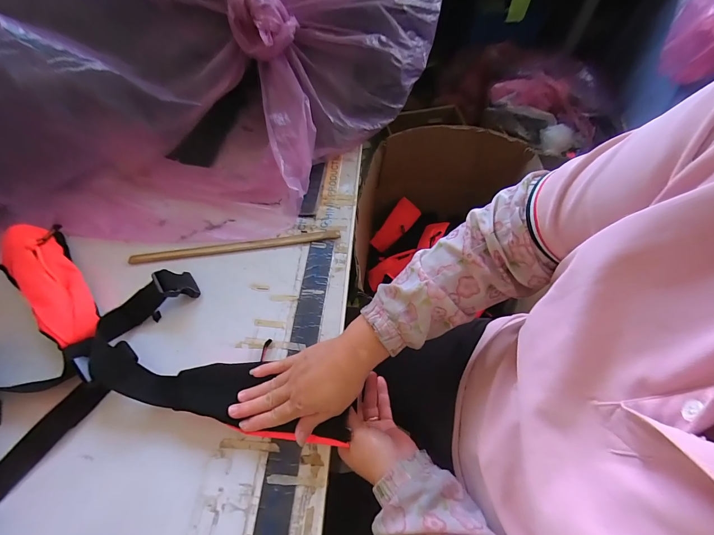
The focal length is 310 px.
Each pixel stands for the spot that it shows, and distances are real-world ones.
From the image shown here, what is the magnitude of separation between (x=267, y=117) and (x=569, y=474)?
0.571 m

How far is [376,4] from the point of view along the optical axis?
51.5cm

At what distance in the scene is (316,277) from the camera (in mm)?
485

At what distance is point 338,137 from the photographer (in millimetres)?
556

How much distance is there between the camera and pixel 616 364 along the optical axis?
19.7 cm

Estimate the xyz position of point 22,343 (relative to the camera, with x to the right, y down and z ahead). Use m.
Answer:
(-0.473, 0.108, 0.445)

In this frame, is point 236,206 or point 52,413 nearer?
point 52,413

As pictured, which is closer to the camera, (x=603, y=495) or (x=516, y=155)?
(x=603, y=495)

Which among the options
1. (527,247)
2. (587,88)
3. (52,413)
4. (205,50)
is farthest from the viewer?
(587,88)

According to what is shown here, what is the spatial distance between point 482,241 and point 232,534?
0.415 meters

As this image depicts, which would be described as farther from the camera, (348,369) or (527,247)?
(348,369)

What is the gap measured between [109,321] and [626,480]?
55.8cm

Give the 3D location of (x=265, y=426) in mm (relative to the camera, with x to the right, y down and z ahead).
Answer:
(-106, 186, 367)

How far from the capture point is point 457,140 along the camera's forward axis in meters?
1.021

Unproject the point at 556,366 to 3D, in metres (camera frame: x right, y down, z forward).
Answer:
(0.141, 0.070, 0.222)

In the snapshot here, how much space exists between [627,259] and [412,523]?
28.0cm

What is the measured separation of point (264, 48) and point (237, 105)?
22.7 centimetres

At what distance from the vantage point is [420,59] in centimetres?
59.5

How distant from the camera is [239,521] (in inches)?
13.62

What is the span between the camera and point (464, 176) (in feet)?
3.812

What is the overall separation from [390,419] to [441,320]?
0.511 ft

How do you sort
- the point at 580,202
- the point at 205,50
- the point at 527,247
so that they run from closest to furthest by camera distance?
the point at 580,202 < the point at 527,247 < the point at 205,50

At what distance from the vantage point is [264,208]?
534 millimetres
